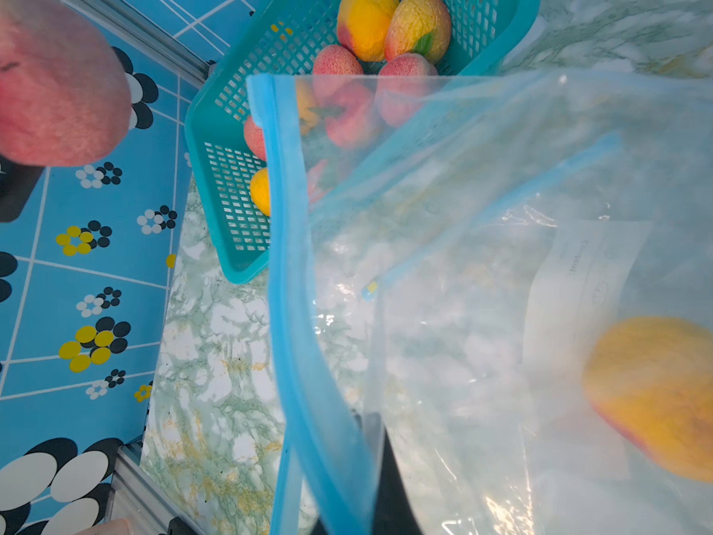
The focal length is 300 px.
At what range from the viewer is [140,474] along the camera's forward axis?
20.91 inches

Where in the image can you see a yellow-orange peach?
(673, 398)

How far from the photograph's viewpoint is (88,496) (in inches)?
21.69

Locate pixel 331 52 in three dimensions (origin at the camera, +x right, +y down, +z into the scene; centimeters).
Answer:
(-2.9, -23.2, 34.1)

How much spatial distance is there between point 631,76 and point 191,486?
0.701 metres

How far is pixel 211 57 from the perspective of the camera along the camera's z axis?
0.582 metres

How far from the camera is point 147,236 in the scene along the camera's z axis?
1.894 feet

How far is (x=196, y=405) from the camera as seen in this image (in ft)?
1.564

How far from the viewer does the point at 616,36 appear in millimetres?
259

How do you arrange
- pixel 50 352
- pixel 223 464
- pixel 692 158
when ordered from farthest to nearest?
pixel 50 352
pixel 223 464
pixel 692 158

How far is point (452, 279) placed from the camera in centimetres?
30.5

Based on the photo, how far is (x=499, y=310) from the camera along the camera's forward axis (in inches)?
11.16

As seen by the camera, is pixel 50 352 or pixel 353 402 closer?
pixel 353 402

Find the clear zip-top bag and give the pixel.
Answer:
(488, 286)

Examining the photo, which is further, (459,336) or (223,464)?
(223,464)

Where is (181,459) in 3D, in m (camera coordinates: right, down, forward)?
(-0.279, 0.285, 0.479)

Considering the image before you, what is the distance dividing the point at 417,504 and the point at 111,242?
2.001 feet

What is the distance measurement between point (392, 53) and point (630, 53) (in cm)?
20.8

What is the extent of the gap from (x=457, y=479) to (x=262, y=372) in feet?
0.869
